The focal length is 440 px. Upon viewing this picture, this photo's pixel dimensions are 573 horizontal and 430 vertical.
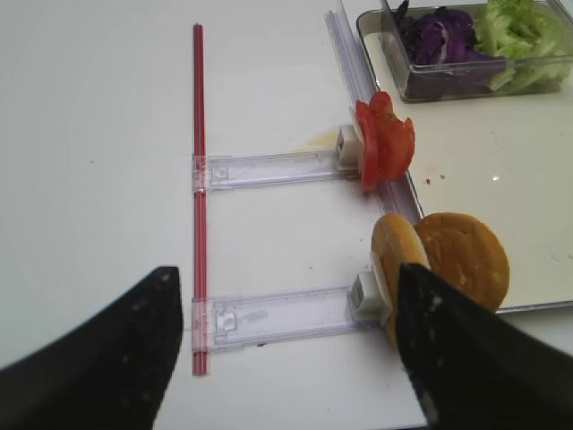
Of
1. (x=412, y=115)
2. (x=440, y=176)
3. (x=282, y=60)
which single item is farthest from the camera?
(x=282, y=60)

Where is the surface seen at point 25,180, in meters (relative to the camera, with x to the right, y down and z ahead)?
(-0.238, -0.013, 0.401)

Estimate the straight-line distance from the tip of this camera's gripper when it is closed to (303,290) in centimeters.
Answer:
23.1

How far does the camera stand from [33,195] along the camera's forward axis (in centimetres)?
39.2

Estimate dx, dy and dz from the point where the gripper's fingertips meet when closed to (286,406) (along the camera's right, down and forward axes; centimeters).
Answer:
(-0.1, 11.6, 18.0)

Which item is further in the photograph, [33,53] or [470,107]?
[33,53]

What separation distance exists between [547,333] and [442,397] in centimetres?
29.7

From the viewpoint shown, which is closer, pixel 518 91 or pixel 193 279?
pixel 193 279

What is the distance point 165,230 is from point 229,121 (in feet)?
0.441

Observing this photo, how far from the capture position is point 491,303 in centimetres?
26.7

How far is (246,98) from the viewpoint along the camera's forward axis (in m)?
0.464

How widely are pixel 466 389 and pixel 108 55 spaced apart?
1.699 feet

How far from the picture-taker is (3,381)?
65 mm

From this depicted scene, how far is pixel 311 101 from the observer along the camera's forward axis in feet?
1.519

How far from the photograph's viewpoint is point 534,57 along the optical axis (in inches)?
17.11

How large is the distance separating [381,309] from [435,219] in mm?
74

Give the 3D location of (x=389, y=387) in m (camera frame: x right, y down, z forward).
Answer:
(0.071, 0.135, 0.309)

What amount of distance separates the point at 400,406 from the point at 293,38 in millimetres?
400

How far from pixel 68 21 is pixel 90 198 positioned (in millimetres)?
268

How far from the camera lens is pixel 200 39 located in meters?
0.516

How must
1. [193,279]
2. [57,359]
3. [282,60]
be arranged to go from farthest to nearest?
1. [282,60]
2. [193,279]
3. [57,359]

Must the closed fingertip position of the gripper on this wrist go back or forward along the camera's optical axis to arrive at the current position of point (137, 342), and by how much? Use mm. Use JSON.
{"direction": "back", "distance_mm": 33}

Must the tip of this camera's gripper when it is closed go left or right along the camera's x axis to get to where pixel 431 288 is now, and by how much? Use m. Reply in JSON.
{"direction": "right", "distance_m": 0.031}

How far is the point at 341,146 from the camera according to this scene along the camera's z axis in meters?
0.399

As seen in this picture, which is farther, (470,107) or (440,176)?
(470,107)

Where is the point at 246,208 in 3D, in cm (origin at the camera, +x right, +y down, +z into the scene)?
(-3.6, 1.2, 38.8)

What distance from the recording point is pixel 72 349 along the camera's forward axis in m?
0.076
